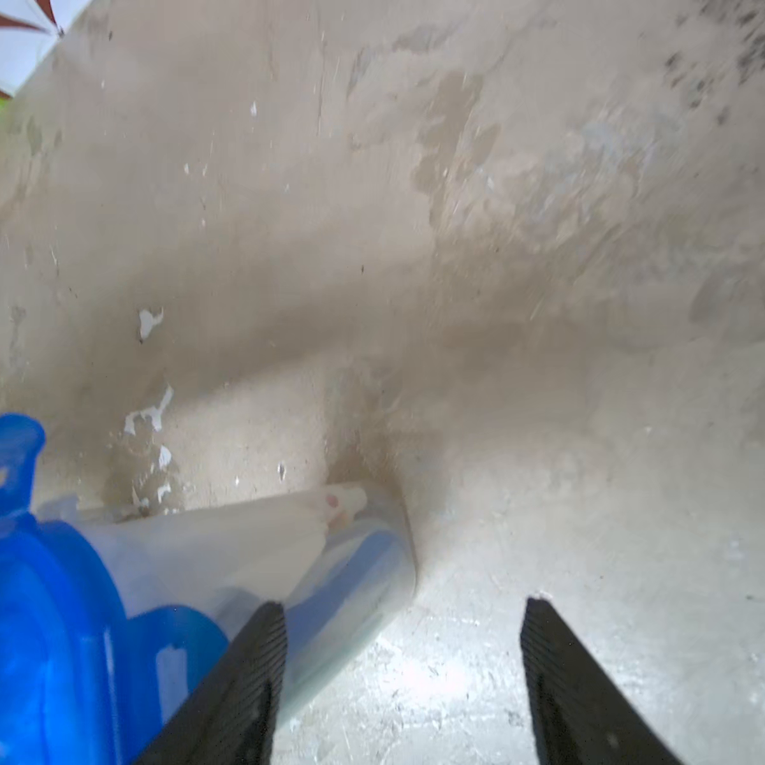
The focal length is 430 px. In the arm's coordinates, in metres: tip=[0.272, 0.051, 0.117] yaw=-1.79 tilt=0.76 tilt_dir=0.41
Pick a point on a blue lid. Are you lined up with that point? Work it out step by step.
Blue lid: pixel (30, 681)
Spot straight below the gripper: (520, 535)
Offset right in the picture ~ -0.072 m
Offset up in the picture ~ -0.012 m
Picture right, in the arm's axes = (cos(yaw), sin(yaw)) = (cos(-1.79), sin(-1.79)) = (-0.217, -0.976)
Picture up, in the arm's axes = (-sin(yaw), cos(yaw)) = (0.976, -0.217)
Move = offset right * picture right + offset up * picture up = -0.072 * (-0.217, -0.976) + (-0.012) * (0.976, -0.217) = (0.004, 0.073) m
New position = tip + move = (0.272, 0.051) + (0.004, 0.073) = (0.276, 0.124) m
Length of the move = sqrt(0.004**2 + 0.073**2) = 0.073 m
Lined up (within 0.02 m)? 0.073 >= 0.02, so no
